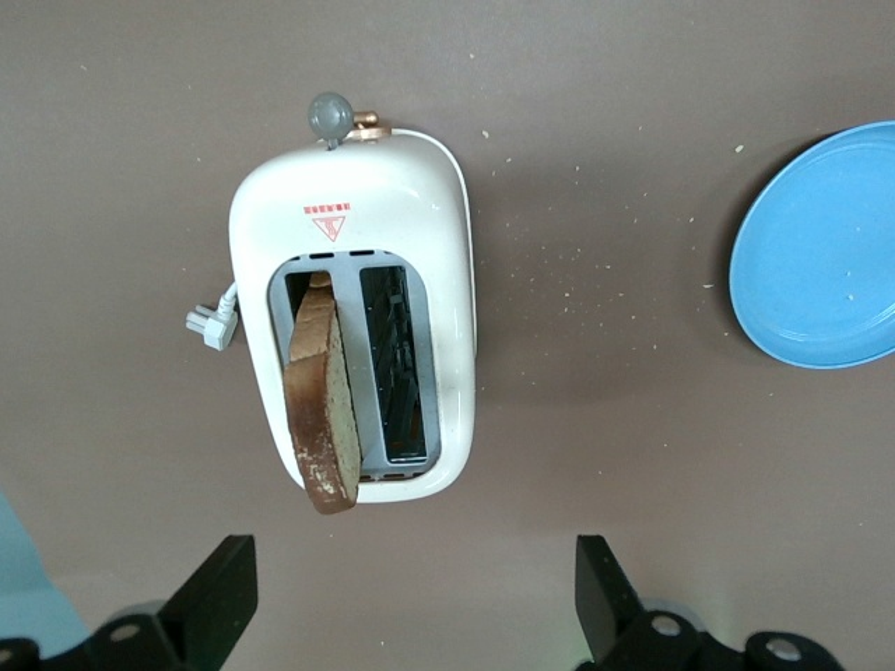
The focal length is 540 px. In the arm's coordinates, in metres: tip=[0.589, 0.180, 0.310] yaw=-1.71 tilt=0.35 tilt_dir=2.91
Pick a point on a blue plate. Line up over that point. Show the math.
Blue plate: pixel (825, 252)
Going straight down, the gripper lands at: (441, 335)
Offset right in the picture ≈ 0.309 m
Offset up in the picture ≈ 0.000 m
Picture right, in the arm's axes = (cos(yaw), sin(yaw)) = (cos(-1.71), sin(-1.71)) = (-0.139, -0.990)
Picture up, in the arm's axes = (-sin(yaw), cos(yaw)) = (0.990, -0.139)
Move = offset right * picture right + offset up * picture up = 0.309 * (-0.139, -0.990) + 0.000 * (0.990, -0.139) = (-0.043, -0.306) m
Goal = tip + move = (0.589, 0.180) + (-0.043, -0.306) = (0.546, -0.126) m
Distance to move = sqrt((-0.043)^2 + (-0.306)^2) = 0.309 m
Lined up before moving (within 0.02 m)? 0.309 >= 0.02, so no
